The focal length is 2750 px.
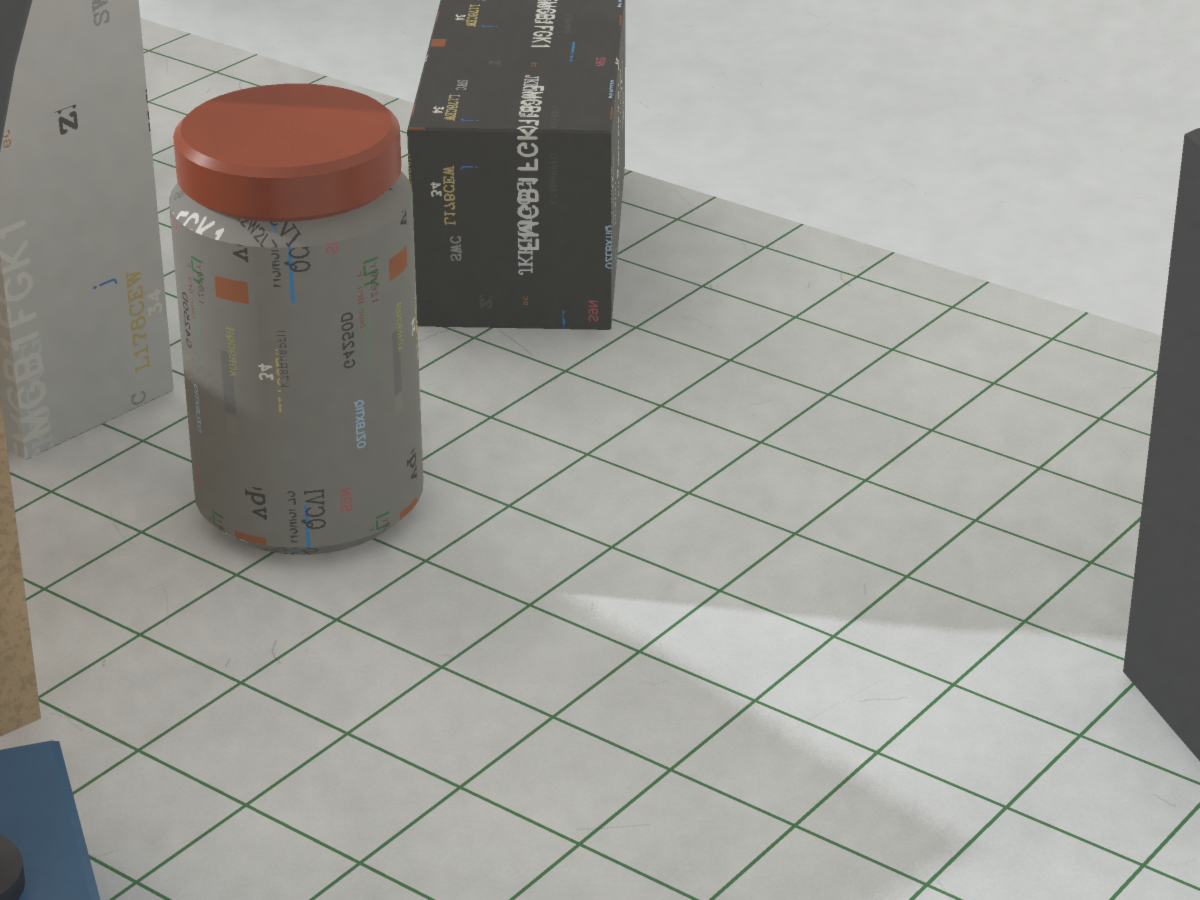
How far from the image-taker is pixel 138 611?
0.721 metres

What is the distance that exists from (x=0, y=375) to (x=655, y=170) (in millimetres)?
2100

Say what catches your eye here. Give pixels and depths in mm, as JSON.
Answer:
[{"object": "jar", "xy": [298, 316], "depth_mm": 702}]

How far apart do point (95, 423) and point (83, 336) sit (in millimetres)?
29

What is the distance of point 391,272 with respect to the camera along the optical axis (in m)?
0.712

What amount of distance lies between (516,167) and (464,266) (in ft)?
0.123

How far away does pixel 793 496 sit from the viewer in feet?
2.530

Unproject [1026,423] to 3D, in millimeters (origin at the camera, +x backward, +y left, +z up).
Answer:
(-807, -125, 8)

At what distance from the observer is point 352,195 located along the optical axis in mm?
695

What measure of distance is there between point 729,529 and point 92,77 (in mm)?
215

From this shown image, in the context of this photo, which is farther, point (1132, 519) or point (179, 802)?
point (1132, 519)

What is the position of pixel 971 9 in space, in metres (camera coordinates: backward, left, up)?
(-3.246, -0.439, 0.520)

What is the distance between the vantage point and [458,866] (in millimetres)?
629

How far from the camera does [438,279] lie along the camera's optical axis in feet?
2.792

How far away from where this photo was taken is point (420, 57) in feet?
10.231

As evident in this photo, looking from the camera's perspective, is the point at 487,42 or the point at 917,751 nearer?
the point at 917,751

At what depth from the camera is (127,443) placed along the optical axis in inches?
31.39

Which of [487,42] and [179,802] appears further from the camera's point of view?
[487,42]
